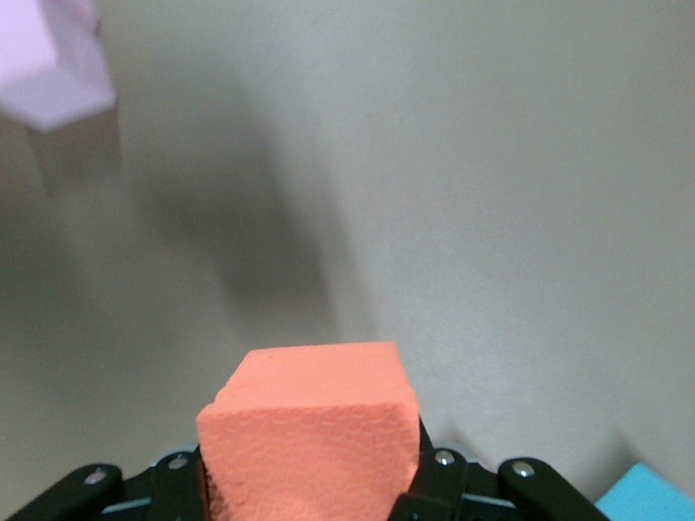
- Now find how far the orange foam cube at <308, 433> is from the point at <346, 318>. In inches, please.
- About 7.6 in
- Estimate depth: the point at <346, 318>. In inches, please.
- About 11.9 in
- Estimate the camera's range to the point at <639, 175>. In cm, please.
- About 29.6 cm
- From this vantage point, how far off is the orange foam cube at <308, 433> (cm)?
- About 11.0 cm
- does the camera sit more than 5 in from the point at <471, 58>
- Yes
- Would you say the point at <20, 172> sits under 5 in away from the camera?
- No
